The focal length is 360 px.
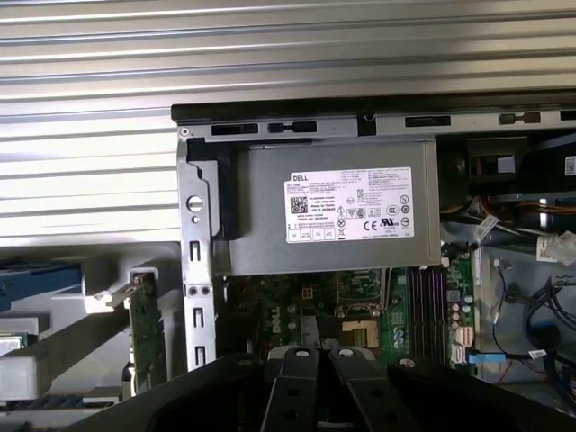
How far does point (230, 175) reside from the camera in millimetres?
211

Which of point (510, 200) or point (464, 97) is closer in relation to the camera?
point (464, 97)

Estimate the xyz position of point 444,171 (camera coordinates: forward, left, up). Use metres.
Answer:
(0.367, -0.161, 0.050)

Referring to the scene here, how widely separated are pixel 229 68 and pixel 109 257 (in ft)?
0.766

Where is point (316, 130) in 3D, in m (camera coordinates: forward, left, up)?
(0.205, -0.016, 0.051)

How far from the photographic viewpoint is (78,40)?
0.367 meters

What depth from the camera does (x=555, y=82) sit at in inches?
14.16

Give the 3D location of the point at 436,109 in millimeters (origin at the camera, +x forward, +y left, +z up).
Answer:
(204, -86, 64)

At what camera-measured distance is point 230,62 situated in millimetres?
366

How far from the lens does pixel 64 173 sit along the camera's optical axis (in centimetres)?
37.2

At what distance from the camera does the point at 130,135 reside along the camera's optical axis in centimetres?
37.0

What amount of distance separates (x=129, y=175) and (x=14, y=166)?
123 mm

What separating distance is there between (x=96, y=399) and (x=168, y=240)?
0.172 metres

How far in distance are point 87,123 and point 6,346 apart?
0.241 meters

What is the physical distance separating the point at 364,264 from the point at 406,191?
5.1 centimetres

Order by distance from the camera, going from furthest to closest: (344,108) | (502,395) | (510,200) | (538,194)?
(510,200), (538,194), (344,108), (502,395)

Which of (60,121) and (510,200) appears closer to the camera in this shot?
(510,200)

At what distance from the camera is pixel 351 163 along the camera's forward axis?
0.707 feet

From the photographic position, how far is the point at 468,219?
1.162 ft

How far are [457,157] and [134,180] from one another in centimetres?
33.6

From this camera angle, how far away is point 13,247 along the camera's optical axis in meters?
0.374

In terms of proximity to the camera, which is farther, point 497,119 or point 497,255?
point 497,255

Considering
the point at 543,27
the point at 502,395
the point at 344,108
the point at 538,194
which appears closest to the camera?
the point at 502,395
